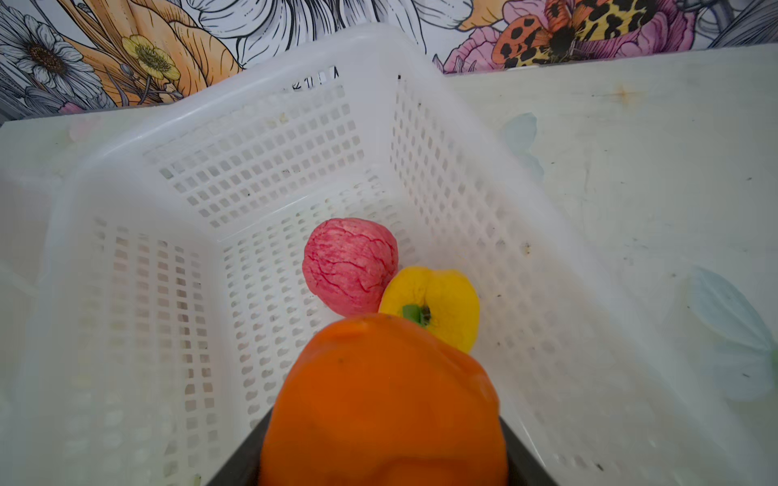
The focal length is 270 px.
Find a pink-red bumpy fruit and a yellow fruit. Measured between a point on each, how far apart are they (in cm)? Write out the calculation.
Pink-red bumpy fruit: at (349, 265), depth ~ 17.8 cm
Yellow fruit: at (438, 303), depth ~ 15.4 cm
Offset across the image ~ 5.6 cm
Depth offset = 17.8 - 15.4 = 2.4 cm
Straight-line distance = sqrt(offset across the image**2 + depth offset**2) = sqrt(5.6**2 + 2.4**2) = 6.1 cm
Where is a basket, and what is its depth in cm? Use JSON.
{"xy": [260, 146], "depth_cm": 24.8}
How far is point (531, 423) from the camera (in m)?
0.18
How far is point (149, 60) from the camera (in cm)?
38.3
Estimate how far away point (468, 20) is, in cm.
30.2
